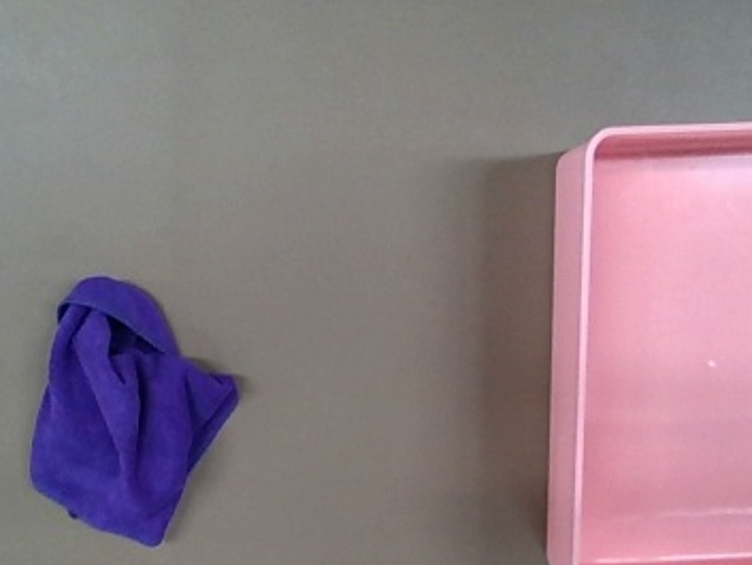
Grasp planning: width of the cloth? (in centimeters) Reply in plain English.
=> Something like 12.0 cm.
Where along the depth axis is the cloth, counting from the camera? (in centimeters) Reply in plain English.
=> Roughly 54.8 cm.
